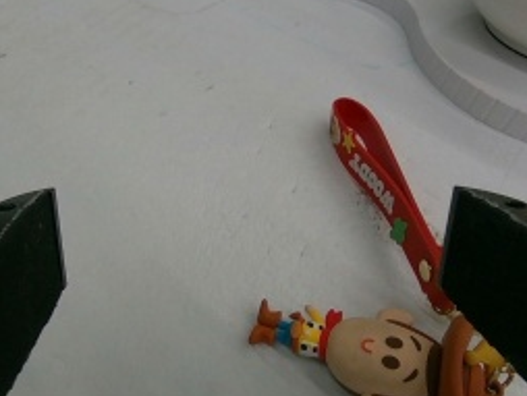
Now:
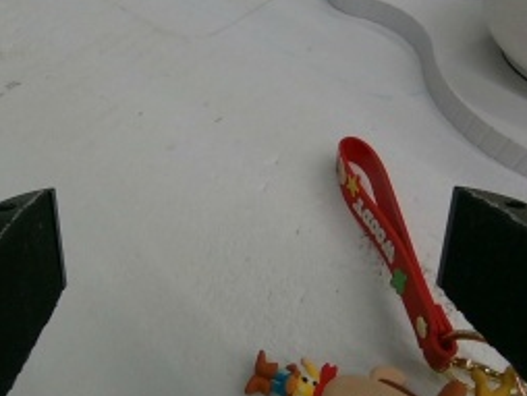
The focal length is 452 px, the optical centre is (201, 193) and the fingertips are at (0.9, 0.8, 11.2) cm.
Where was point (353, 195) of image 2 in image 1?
[349, 152]
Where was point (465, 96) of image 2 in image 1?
[453, 63]
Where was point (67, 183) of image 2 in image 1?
[57, 148]
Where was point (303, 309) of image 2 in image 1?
[304, 263]
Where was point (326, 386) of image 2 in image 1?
[332, 330]
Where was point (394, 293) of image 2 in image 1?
[394, 244]
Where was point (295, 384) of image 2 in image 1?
[301, 329]
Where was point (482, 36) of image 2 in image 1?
[466, 12]
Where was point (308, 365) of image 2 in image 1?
[312, 312]
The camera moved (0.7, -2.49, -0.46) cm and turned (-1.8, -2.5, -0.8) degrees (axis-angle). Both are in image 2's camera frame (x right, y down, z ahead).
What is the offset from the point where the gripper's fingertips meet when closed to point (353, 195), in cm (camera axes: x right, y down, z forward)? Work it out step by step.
In image 1: (349, 152)
Lens distortion: small
Without the rotation = (349, 152) rotated by (1.8, 2.5, 0.8) degrees = (372, 139)
Parallax in y = 139 - 195 = -56 px
Pixels from centre = 139 - 193 = -54 px
Depth = (focal length * move down - pixels from centre * move ahead) / parallax = (452 * (-2.49) - (-54) * (-0.46)) / (-56) = (-1125.48 - 24.84) / (-56) = -1150.32 / (-56) = 20.5 cm
Right of the camera = (x - centre x) * depth / focal length = (353 - 201) * 20.5 / 452 = 6.9 cm
Down from the camera = (y - centre y) * depth / focal length = (195 - 193) * 20.5 / 452 = 0.1 cm
Offset = (right, down, depth) - fingertips = (6.9, 0.1, 20.5) - (0.9, 0.8, 11.2) = (6.0, -0.7, 9.3) cm
Would closing now pinch that exact spot? no
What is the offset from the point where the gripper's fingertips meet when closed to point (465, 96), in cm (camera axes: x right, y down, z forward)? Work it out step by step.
In image 1: (453, 63)
Lens distortion: small
Without the rotation = (453, 63) rotated by (1.8, 2.5, 0.8) degrees = (484, 48)
Parallax in y = 48 - 96 = -48 px
Pixels from centre = 48 - 193 = -145 px
Depth = (focal length * move down - pixels from centre * move ahead) / parallax = (452 * (-2.49) - (-145) * (-0.46)) / (-48) = (-1125.48 - 66.7) / (-48) = -1192.18 / (-48) = 24.8 cm
Right of the camera = (x - centre x) * depth / focal length = (465 - 201) * 24.8 / 452 = 14.5 cm
Down from the camera = (y - centre y) * depth / focal length = (96 - 193) * 24.8 / 452 = -5.3 cm
Offset = (right, down, depth) - fingertips = (14.5, -5.3, 24.8) - (0.9, 0.8, 11.2) = (13.6, -6.1, 13.6) cm
Would closing now pinch that exact spot? no
